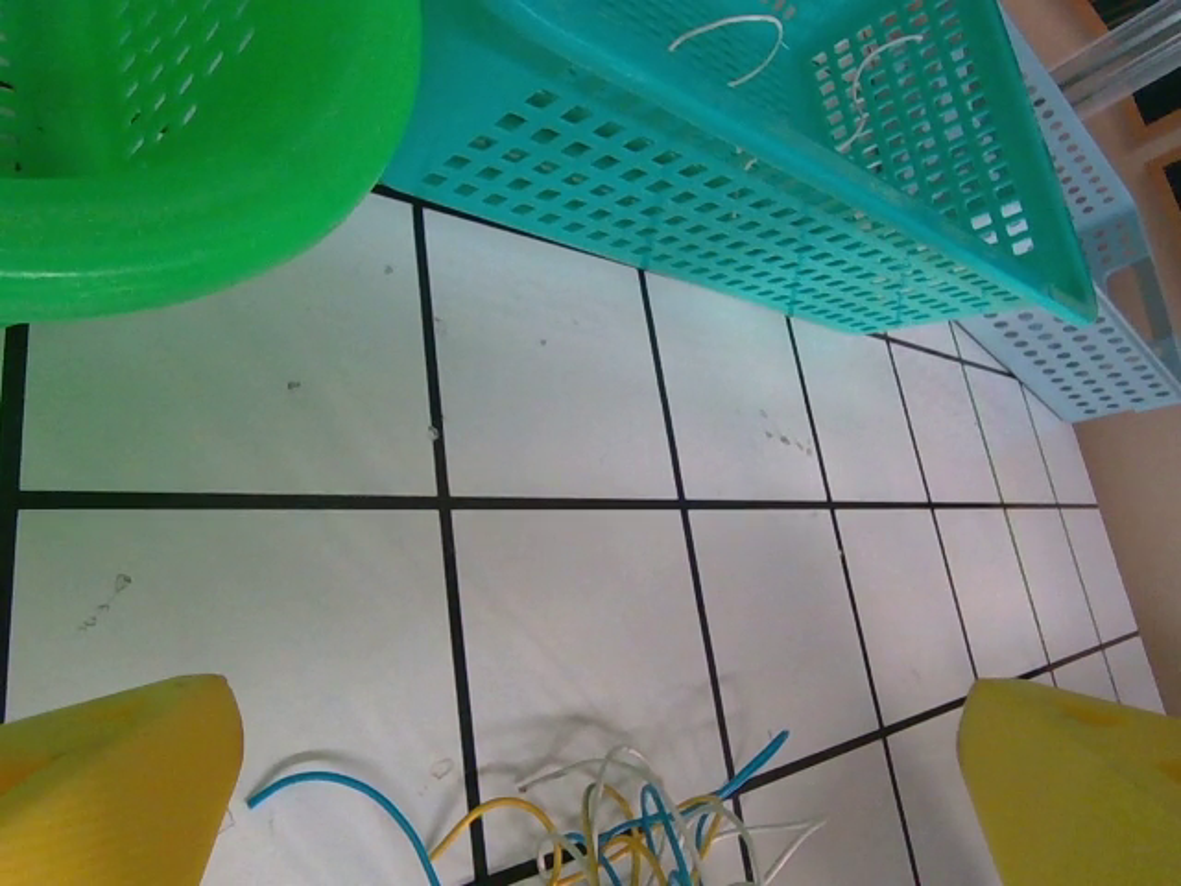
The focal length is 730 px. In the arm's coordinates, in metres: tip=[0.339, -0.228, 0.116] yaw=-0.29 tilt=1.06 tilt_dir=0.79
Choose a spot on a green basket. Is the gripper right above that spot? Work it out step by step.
Green basket: at (277, 203)
Going straight down, the gripper lands at: (300, 735)
Error right in the image ~ -0.049 m
Error up in the image ~ 0.062 m
Image right, in the arm's axes = (cos(yaw), sin(yaw)) = (cos(-0.29), sin(-0.29)) = (0.958, -0.286)
Image up, in the arm's axes = (-sin(yaw), cos(yaw)) = (0.286, 0.958)
Move = error right * image right + error up * image up = -0.049 * (0.958, -0.286) + 0.062 * (0.286, 0.958) = (-0.029, 0.073) m
Goal = tip + move = (0.339, -0.228) + (-0.029, 0.073) = (0.310, -0.155) m
Distance to move = sqrt((-0.029)**2 + 0.073**2) = 0.079 m
Lined up (within 0.02 m)? 0.079 >= 0.02, so no
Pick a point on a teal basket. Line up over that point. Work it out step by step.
Teal basket: at (609, 176)
Going straight down, the gripper lands at: (300, 735)
Error right in the image ~ 0.043 m
Error up in the image ~ 0.151 m
Image right, in the arm's axes = (cos(yaw), sin(yaw)) = (cos(-0.29), sin(-0.29)) = (0.958, -0.286)
Image up, in the arm's axes = (-sin(yaw), cos(yaw)) = (0.286, 0.958)
Move = error right * image right + error up * image up = 0.043 * (0.958, -0.286) + 0.151 * (0.286, 0.958) = (0.084, 0.132) m
Goal = tip + move = (0.339, -0.228) + (0.084, 0.132) = (0.423, -0.096) m
Distance to move = sqrt(0.084**2 + 0.132**2) = 0.156 m
Lined up before moving (within 0.02 m)? 0.156 >= 0.02, so no
